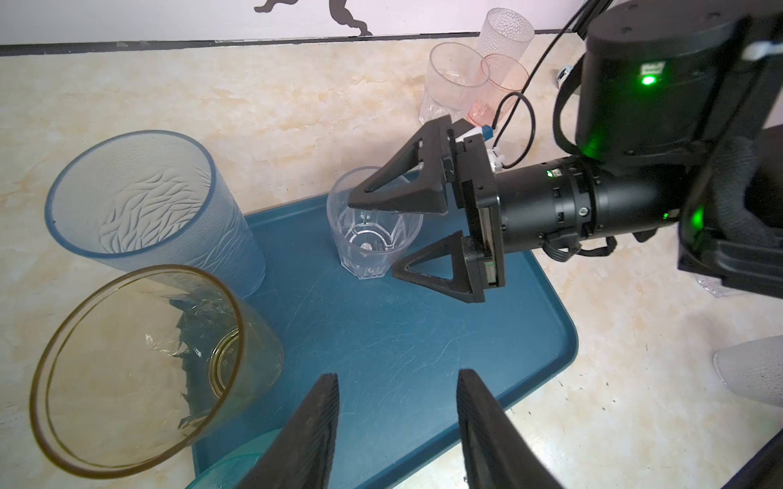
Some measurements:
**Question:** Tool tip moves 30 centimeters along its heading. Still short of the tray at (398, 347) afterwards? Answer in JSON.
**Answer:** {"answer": false}

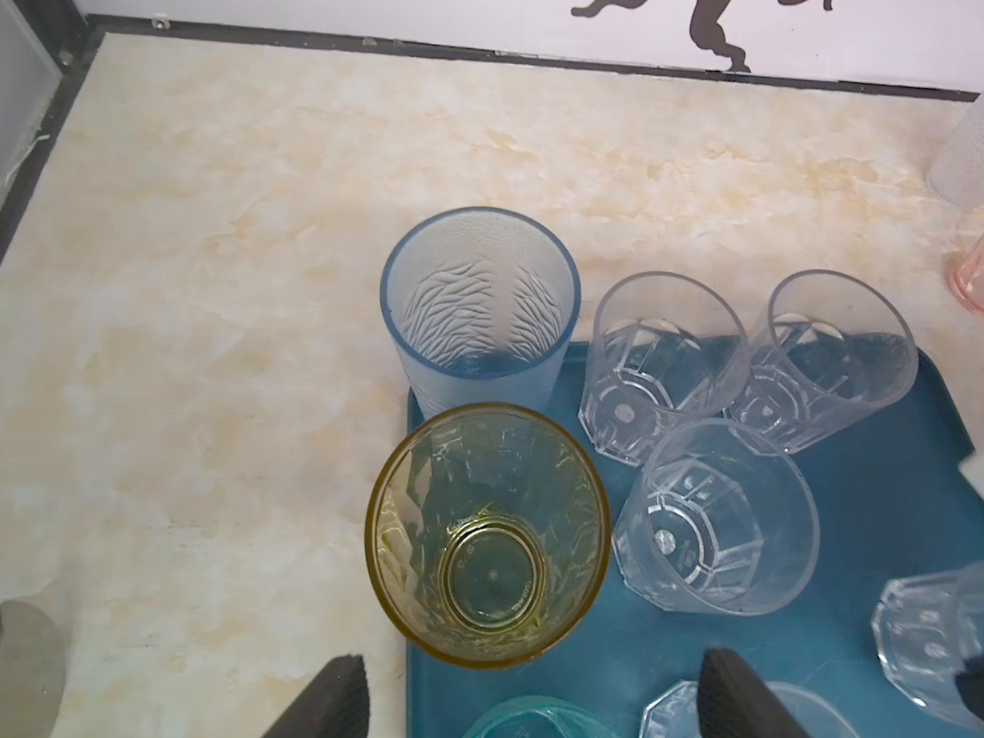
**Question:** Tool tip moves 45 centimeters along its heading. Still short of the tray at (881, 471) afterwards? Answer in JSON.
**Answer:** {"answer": false}

